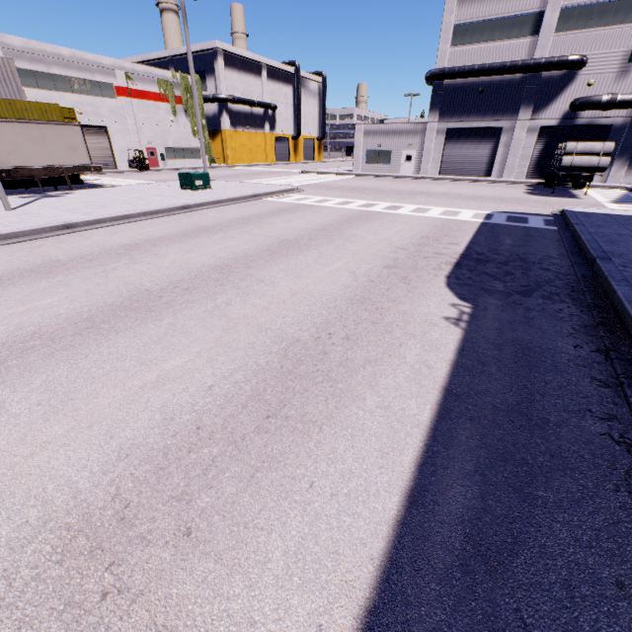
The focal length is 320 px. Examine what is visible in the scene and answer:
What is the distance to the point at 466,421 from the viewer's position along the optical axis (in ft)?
11.5

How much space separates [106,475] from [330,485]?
2.04 m

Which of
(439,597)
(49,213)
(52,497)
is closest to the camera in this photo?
(439,597)

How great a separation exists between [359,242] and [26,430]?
8.93 meters

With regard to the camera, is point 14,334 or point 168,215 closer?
point 14,334

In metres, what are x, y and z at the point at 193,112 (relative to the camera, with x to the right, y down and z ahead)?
(-17.20, -28.53, 44.22)

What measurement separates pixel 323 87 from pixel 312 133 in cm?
887

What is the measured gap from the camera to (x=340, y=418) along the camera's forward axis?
3.51 metres

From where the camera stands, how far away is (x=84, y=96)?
33.4 m

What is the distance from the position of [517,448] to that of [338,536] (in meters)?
2.03

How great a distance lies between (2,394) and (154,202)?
1378cm

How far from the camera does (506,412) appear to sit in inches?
142

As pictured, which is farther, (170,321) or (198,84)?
(198,84)

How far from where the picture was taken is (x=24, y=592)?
211 cm

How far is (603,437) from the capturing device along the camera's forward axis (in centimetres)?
331

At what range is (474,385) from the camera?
13.2 feet

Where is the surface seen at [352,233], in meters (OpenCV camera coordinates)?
(1.28, -2.94, 11.26)

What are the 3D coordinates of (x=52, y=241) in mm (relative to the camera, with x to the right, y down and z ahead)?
(-8263, -2341, 9922)

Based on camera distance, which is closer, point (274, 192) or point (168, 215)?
point (168, 215)

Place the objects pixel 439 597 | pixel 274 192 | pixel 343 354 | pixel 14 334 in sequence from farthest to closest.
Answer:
pixel 274 192 > pixel 14 334 > pixel 343 354 > pixel 439 597

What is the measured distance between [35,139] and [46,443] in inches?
984

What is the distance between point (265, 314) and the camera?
5.70 m

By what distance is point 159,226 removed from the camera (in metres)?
11.9
